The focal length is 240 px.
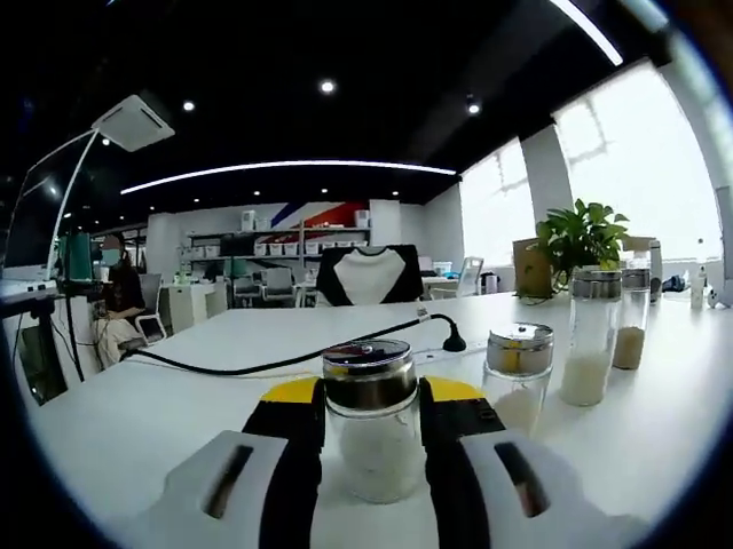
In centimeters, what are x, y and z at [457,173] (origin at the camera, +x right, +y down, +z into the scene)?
(150.1, -179.7, 390.3)

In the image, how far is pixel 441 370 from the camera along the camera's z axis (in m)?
0.279

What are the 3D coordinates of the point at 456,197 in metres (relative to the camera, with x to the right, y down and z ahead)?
(1.529, -1.409, 4.156)

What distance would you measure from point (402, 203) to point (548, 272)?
4889mm

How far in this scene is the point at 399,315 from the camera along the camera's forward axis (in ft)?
2.295

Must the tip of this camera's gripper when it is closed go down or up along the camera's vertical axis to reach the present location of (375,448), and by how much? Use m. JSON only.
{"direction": "down", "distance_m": 0.030}

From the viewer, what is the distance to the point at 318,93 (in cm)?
219.2

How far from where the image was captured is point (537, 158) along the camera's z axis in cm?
216.4

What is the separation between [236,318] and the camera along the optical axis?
61.3cm

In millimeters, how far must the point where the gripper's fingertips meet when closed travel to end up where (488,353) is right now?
71

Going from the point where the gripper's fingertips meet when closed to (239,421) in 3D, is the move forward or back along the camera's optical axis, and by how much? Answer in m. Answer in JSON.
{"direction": "forward", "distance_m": 0.031}

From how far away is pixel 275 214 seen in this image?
485.6 centimetres

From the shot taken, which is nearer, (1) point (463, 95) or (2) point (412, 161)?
(1) point (463, 95)

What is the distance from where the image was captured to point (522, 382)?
106mm

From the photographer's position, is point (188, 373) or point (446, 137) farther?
point (446, 137)

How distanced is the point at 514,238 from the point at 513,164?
3.438 ft

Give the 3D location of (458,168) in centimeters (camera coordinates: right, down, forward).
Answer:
(154.0, -190.3, 392.1)

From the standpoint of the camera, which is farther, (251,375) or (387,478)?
(251,375)

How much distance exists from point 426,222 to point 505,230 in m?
2.548

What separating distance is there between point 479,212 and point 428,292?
1980mm

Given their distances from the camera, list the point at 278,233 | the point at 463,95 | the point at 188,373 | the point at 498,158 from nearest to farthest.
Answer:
the point at 188,373, the point at 463,95, the point at 498,158, the point at 278,233

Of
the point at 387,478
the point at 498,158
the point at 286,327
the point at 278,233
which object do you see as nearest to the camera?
the point at 387,478

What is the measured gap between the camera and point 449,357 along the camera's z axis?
1.049 feet

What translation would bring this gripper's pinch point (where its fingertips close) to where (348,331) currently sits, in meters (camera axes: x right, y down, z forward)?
(-0.052, 0.075, 0.382)

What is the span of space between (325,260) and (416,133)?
2956mm

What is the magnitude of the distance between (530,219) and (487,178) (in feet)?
3.759

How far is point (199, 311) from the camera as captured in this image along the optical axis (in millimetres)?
2470
